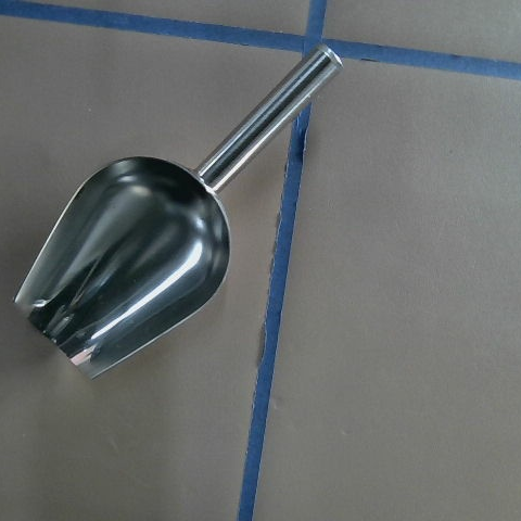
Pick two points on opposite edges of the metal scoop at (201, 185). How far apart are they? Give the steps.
Physical size ≈ 23.8 cm
Endpoints: (50, 337), (334, 53)
Size in pixels = √((334 − 50)² + (337 − 53)²) = 402 px
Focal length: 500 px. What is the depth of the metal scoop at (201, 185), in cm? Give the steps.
Distance = focal length × physical size ÷ size in pixels = 500 × 23.8 ÷ 402 = 29.6 cm
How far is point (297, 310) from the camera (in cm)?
32.6
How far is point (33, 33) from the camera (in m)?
0.32
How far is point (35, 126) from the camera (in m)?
0.32
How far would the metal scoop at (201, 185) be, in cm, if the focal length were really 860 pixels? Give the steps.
Distance = focal length × physical size ÷ size in pixels = 860 × 23.8 ÷ 402 = 50.9 cm
